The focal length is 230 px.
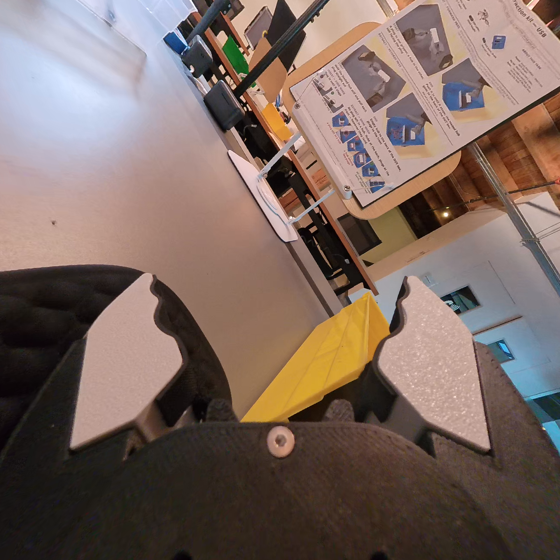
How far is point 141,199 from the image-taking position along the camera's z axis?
0.650ft

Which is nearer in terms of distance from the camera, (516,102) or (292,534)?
(292,534)

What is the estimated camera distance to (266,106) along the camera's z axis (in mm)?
1790

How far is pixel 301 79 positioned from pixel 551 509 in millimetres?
617

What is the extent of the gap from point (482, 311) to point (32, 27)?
5.49 m

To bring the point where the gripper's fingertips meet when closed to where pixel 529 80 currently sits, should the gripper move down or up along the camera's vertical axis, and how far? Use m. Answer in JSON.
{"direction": "up", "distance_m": 0.348}

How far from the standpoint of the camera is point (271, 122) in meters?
1.82

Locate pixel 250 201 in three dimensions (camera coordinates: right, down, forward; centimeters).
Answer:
(-5.7, -15.1, 44.9)

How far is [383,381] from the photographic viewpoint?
2.63 inches

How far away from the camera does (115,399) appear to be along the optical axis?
0.06m

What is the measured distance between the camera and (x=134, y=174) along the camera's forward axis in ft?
0.68

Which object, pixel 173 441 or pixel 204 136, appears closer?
pixel 173 441

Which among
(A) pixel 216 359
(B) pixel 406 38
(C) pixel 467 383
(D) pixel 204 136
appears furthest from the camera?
(B) pixel 406 38

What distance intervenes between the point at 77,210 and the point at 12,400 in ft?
0.38

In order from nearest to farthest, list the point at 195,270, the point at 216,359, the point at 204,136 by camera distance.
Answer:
the point at 216,359 < the point at 195,270 < the point at 204,136

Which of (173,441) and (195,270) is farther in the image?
(195,270)

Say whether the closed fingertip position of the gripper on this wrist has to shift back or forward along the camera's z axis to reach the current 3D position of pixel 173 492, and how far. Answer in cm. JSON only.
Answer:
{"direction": "back", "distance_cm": 10.2}

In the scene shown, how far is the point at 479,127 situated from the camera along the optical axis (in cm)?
43.3

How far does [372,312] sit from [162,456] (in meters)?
0.34

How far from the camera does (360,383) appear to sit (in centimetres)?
14.5

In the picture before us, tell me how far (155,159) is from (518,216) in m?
5.00

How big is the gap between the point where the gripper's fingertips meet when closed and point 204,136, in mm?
389

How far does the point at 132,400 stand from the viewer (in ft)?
0.20

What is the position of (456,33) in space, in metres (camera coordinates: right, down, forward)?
(0.329, -0.458, 0.437)

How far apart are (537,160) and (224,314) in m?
4.72

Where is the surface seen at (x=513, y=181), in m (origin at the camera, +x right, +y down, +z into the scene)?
(4.020, -1.702, 4.050)

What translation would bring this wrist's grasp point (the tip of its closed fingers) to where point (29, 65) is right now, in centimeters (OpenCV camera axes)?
(-18.1, -14.7, 2.6)
